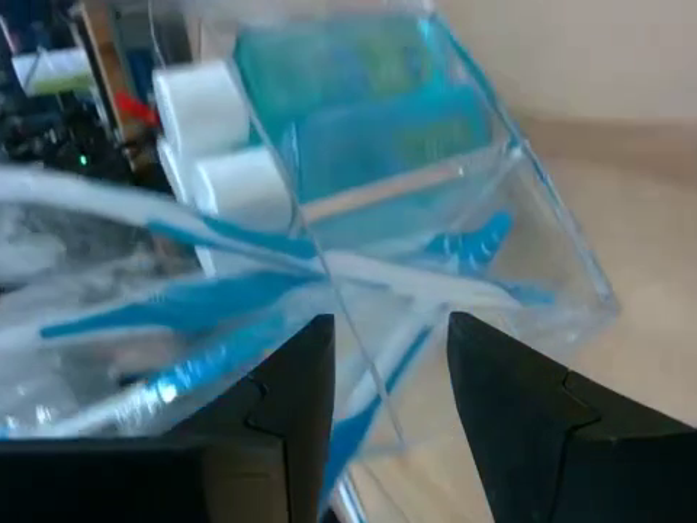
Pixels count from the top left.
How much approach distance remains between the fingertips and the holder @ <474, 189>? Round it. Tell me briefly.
6 centimeters ahead.
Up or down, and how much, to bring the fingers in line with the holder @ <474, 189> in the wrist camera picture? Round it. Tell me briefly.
2 centimeters up.
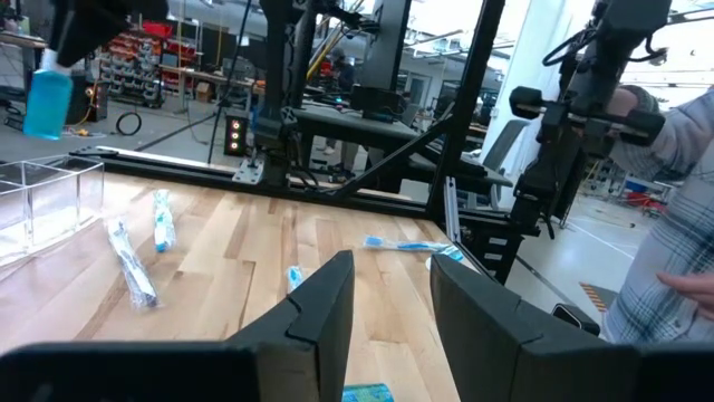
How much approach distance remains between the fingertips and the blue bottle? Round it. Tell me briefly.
28 centimeters ahead.
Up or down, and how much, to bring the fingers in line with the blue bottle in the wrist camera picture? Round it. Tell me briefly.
3 centimeters up.
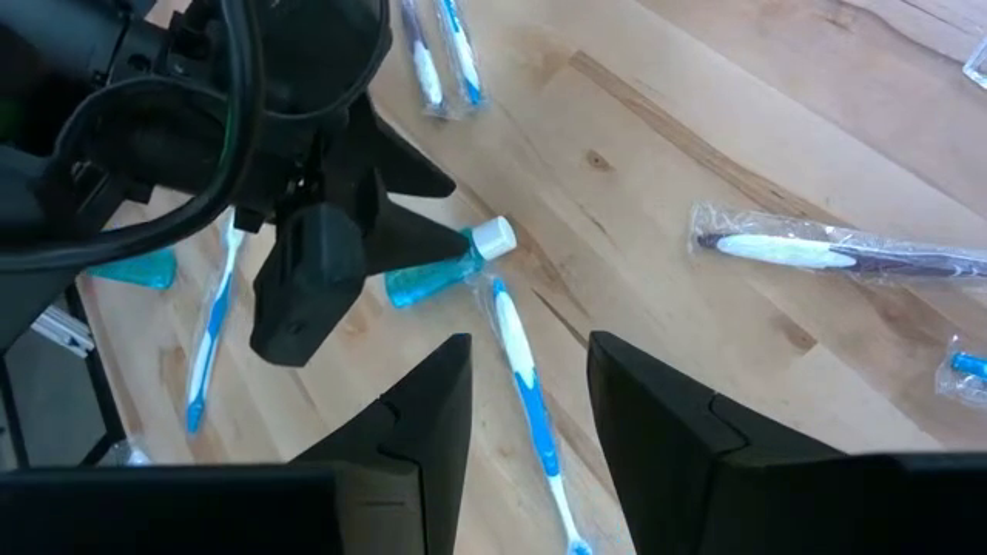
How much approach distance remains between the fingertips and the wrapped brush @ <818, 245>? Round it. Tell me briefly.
14 centimeters ahead.
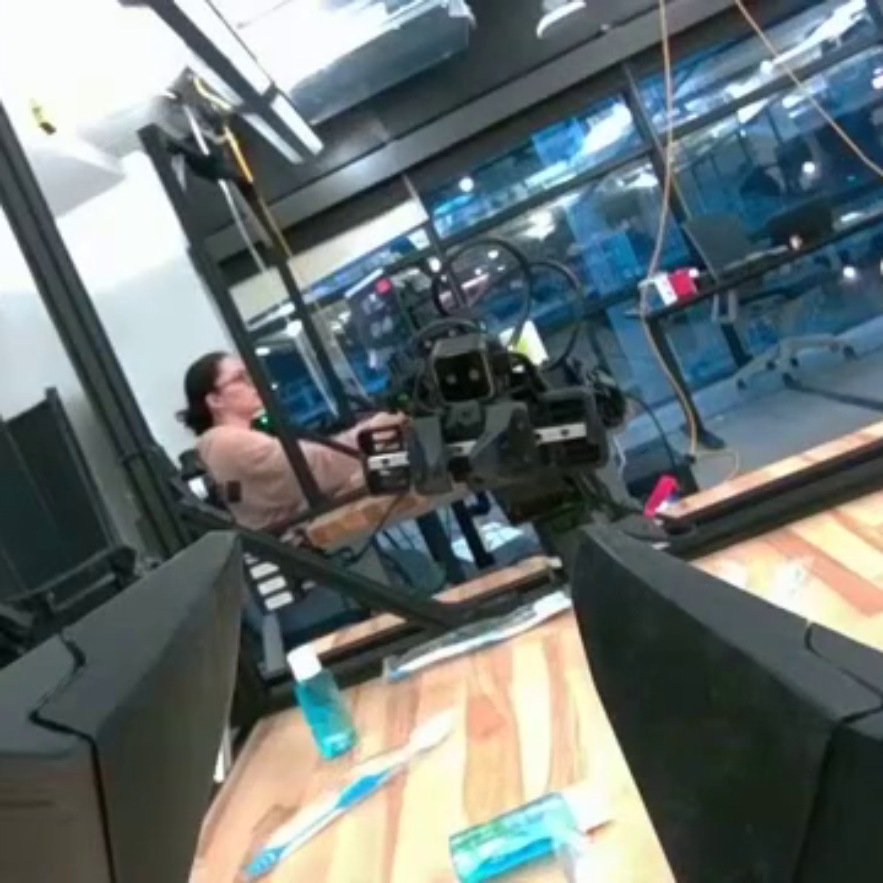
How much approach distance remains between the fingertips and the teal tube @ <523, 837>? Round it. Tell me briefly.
24 centimeters ahead.
